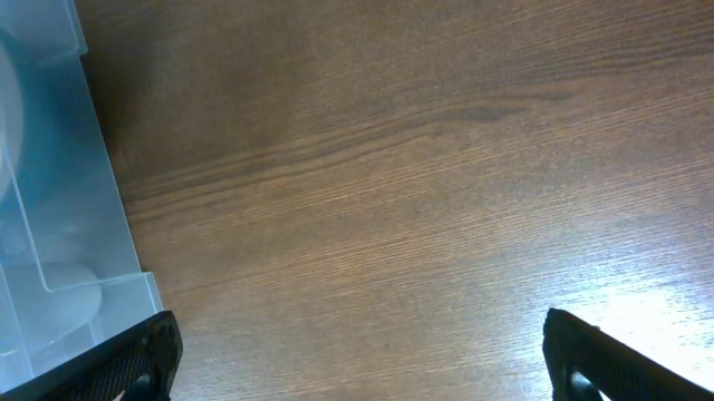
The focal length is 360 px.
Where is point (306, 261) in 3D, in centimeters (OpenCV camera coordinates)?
(-3.9, 5.1, 29.9)

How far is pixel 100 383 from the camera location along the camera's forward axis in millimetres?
69

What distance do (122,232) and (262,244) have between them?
0.419ft

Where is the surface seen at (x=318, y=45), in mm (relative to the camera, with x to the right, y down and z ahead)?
(-29, -126, 295)

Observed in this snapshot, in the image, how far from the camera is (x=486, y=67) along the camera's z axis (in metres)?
0.28

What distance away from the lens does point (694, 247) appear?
0.26 metres

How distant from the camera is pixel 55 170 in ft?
0.90

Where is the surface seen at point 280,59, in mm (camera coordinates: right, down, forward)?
(-61, -116, 299)

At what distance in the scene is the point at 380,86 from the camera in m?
0.29

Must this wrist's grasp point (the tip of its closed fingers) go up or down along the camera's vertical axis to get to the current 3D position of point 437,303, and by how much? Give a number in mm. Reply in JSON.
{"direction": "down", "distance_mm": 47}

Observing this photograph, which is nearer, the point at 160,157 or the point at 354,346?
the point at 354,346

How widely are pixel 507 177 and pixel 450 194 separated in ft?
0.15

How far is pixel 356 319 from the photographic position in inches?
11.59

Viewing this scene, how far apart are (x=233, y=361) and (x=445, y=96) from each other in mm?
283

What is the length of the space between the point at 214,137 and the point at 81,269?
0.455ft

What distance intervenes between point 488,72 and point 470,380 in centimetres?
24.0

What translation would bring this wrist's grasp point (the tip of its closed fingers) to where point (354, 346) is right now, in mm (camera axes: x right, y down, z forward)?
(0, 86, 200)

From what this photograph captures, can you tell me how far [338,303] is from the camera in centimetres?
29.6

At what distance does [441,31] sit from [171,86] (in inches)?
9.12

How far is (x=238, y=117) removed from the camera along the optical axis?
1.001 ft

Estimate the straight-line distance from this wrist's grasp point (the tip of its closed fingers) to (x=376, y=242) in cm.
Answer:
19.7

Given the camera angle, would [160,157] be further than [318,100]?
Yes

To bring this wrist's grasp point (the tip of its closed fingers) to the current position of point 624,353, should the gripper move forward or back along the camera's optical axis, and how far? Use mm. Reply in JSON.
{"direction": "back", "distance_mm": 25}

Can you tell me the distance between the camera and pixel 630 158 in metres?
0.26
